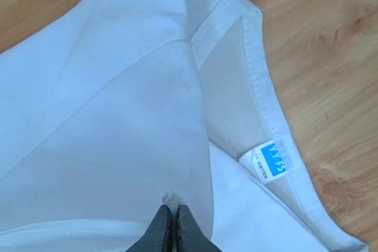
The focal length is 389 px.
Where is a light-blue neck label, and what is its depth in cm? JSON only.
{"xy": [269, 160], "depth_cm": 25.3}
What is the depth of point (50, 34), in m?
0.238
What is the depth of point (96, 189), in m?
0.255
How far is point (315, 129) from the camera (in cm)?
24.7
